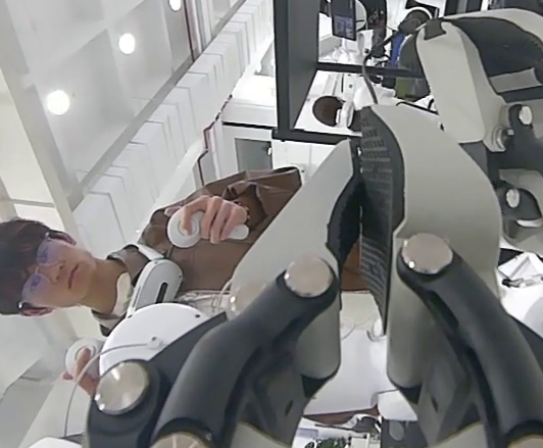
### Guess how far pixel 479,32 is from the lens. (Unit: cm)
approx. 16.6 centimeters

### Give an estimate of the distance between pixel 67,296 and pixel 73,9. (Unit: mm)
approx. 3345 millimeters

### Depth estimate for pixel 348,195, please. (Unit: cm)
approx. 10.6 centimeters

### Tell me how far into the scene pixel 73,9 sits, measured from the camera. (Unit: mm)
approx. 3750 millimeters

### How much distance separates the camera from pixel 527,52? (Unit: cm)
approx. 16.9 centimeters

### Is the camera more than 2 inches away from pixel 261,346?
yes

